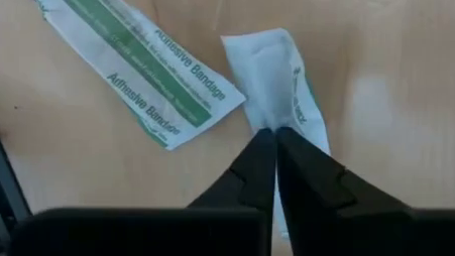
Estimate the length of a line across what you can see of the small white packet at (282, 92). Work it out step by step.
True size ≈ 2.1 cm
Endpoints: (244, 105), (308, 84)
Size in pixels = √((308 − 244)² + (105 − 84)²) = 67 px
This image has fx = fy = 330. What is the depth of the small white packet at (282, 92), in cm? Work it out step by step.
Distance from the camera = focal length × true size ÷ size in pixels = 330 × 2.1 ÷ 67 = 10.3 cm
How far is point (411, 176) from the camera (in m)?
0.11
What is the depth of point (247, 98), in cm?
10.0
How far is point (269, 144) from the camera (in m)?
0.09
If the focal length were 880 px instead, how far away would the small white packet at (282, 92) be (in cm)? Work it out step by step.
Distance from the camera = focal length × true size ÷ size in pixels = 880 × 2.1 ÷ 67 = 27.6 cm
